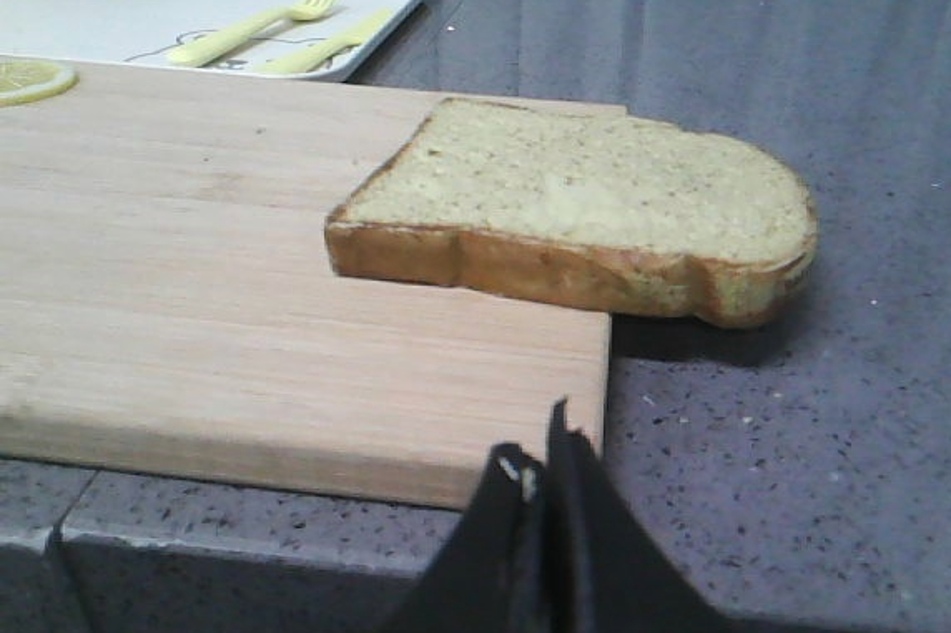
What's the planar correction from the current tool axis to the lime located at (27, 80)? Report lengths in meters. Shift 0.228 meters left and 0.024 meters up.
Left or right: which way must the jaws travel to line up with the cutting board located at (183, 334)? Left, that's it.
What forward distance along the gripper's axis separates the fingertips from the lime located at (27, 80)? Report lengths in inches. That'd be 10.9 inches.
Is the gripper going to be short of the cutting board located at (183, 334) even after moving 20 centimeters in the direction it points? No.
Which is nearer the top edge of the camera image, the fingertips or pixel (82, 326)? Pixel (82, 326) is nearer the top of the camera image than the fingertips.
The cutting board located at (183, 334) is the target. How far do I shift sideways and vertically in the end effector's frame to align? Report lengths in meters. Go 0.095 meters left and 0.020 meters down.
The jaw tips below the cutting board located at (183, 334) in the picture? Yes.
